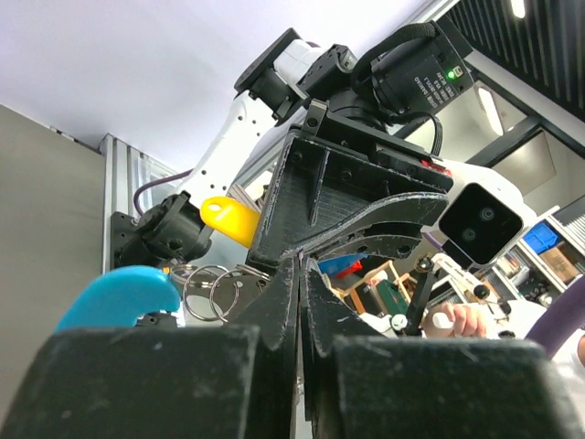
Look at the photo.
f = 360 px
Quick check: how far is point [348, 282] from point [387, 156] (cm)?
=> about 343.3cm
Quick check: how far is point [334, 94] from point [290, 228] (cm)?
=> about 19.4cm
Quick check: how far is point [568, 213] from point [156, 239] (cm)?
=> about 419.2cm
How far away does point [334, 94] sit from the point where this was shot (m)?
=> about 0.319m
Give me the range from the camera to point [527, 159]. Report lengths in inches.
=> about 157.8in
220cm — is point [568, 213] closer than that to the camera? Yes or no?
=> no
